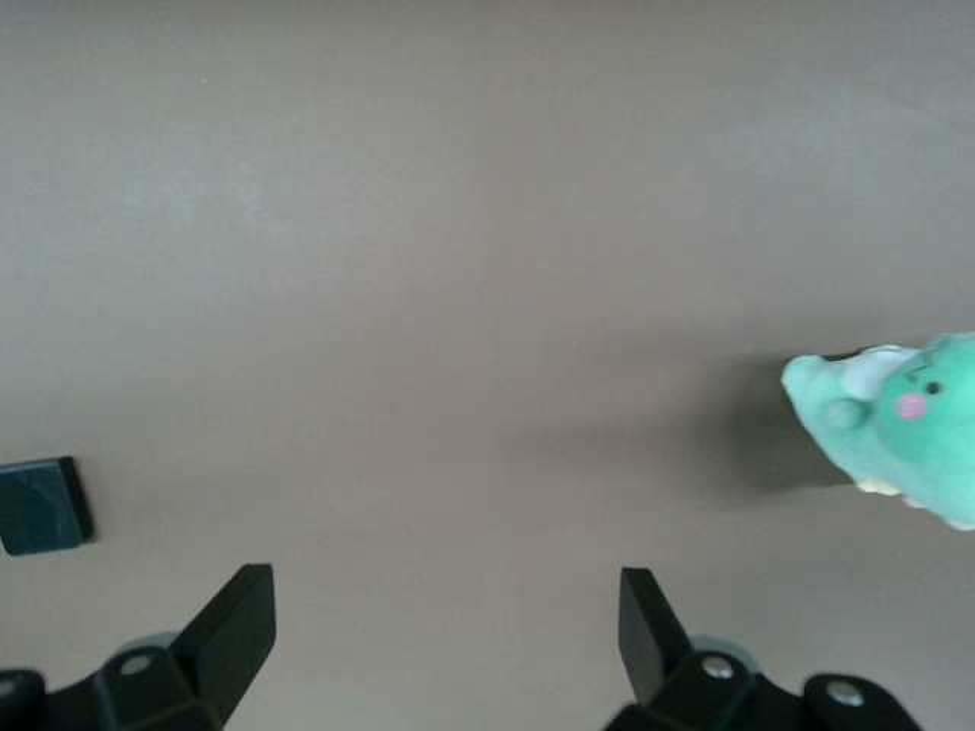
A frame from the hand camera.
- Q: how far are the fingertips from the green plush toy? A rough figure will do. Don't use digits.
- fourteen inches
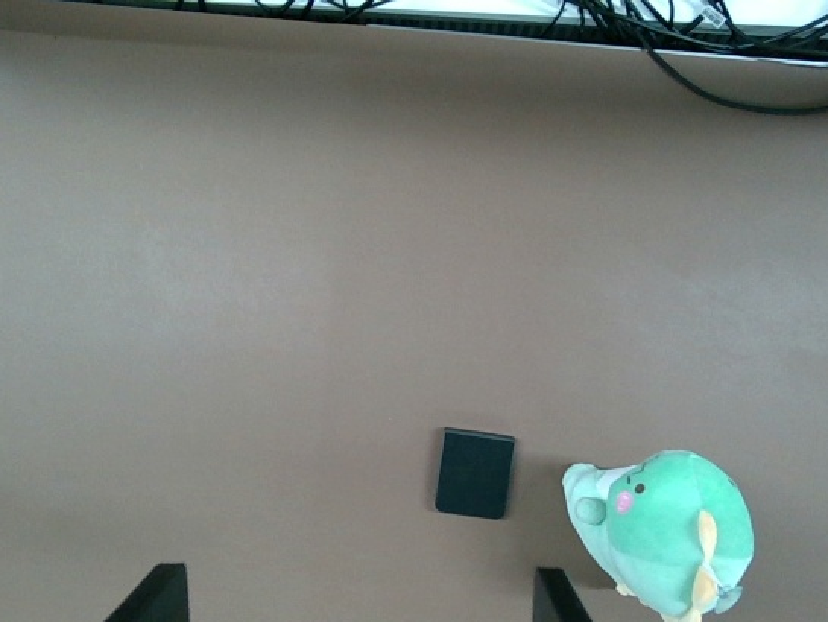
- Q: how far are the fingertips from the plush? A rough figure will do. Don't use digits.
- thirteen inches
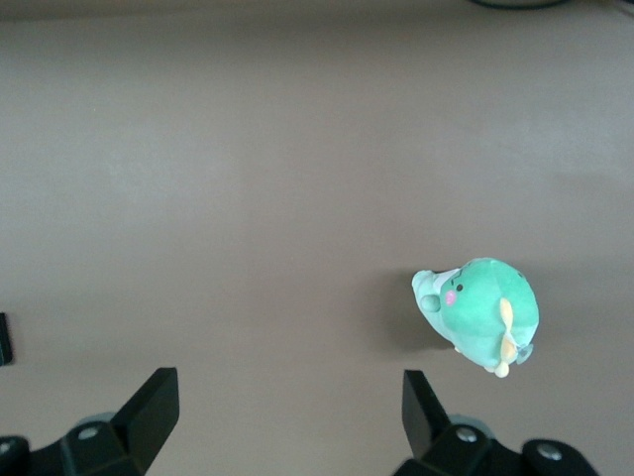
- Q: how far are the fingertips from the green plush dinosaur at (479, 313)? A rough figure will do. Don't use digits.
- twelve inches
